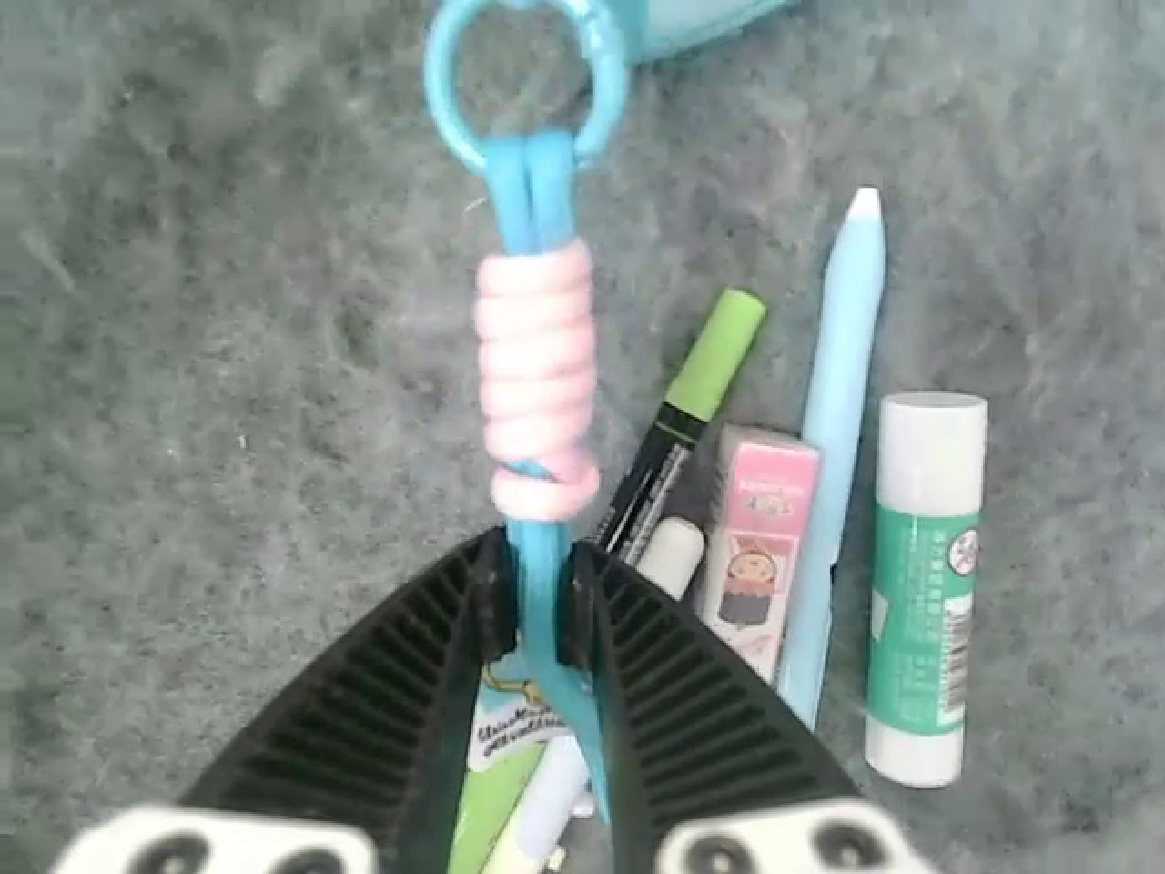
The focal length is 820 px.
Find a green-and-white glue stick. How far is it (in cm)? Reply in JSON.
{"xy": [925, 585], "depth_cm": 16.5}
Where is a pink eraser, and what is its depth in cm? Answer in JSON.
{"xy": [756, 545], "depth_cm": 16.0}
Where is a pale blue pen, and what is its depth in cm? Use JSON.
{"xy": [830, 457], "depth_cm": 16.4}
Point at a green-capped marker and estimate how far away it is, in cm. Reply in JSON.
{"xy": [685, 417], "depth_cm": 16.1}
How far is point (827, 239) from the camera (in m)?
0.16
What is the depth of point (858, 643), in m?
0.18
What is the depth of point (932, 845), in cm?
19.5
